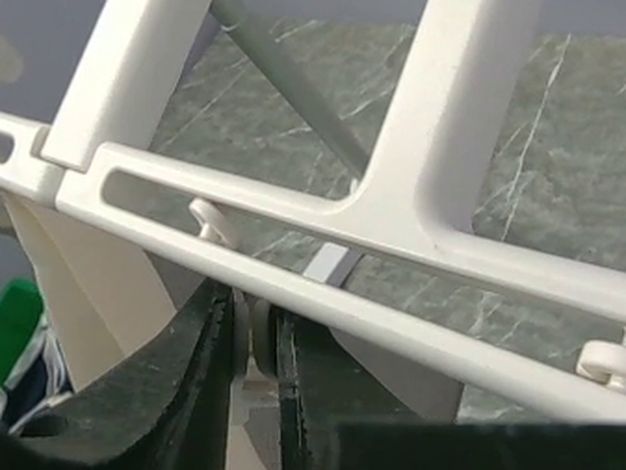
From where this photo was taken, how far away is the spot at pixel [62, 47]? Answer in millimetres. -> around 915 mm
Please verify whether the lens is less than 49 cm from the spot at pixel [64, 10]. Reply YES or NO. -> NO
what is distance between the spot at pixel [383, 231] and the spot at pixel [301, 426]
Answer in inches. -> around 1.3 in
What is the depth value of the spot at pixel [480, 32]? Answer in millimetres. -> around 103 mm
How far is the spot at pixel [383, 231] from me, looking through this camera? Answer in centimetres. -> around 10.2 cm
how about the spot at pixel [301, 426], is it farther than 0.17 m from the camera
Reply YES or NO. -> NO
